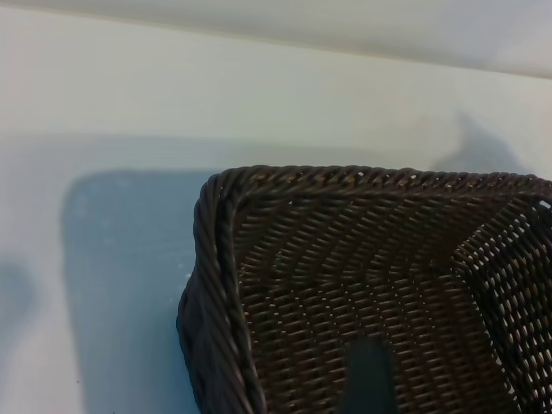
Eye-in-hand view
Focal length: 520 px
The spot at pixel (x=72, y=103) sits 296 mm from the camera.
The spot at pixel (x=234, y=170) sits 220 mm from the camera.
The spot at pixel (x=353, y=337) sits 305 mm from the camera.
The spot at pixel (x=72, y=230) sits 263 mm from the camera.
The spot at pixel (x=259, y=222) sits 247 mm from the camera.
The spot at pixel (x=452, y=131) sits 468 mm from the camera.
